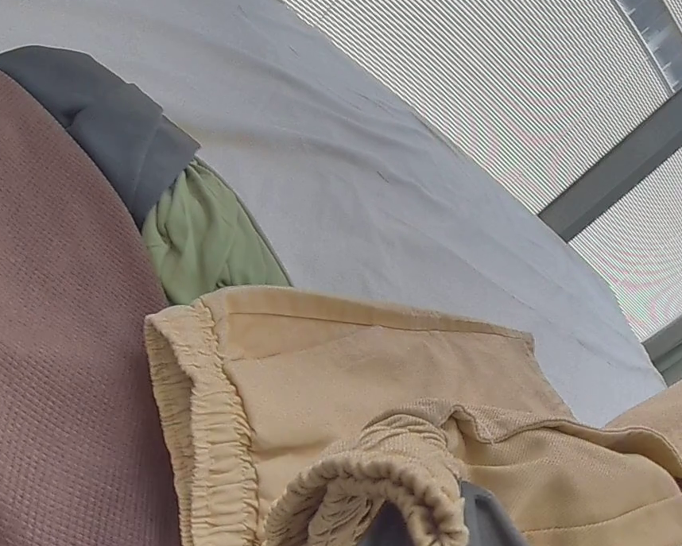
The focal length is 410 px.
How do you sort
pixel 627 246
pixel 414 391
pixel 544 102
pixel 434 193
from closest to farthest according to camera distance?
pixel 414 391
pixel 434 193
pixel 544 102
pixel 627 246

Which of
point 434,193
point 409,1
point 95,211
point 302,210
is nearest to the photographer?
point 95,211

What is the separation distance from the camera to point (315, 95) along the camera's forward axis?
600 millimetres

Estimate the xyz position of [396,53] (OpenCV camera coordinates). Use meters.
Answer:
(0.139, -0.636, 1.102)

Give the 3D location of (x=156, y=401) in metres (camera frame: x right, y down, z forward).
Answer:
(-0.085, 0.057, 0.179)

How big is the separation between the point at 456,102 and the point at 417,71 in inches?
6.44

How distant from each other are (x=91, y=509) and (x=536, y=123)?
1.436m

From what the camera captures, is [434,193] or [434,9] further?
[434,9]

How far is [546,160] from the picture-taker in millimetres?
1306

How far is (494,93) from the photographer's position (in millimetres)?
1162

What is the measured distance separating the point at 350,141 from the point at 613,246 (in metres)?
1.356

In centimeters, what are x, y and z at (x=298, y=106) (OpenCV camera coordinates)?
(-6.2, -22.0, 53.1)

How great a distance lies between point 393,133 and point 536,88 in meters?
0.706

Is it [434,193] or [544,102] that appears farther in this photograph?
[544,102]

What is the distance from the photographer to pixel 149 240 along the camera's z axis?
21.7 cm

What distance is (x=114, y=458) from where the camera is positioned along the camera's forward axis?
5.82 inches

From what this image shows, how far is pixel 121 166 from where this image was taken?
0.696 feet

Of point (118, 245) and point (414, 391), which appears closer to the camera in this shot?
point (118, 245)

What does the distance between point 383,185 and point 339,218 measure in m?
0.160

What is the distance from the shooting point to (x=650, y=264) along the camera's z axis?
4.713 feet

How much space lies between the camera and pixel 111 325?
17.9 cm

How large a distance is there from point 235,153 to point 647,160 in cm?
140.1

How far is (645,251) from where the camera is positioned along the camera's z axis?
55.17 inches
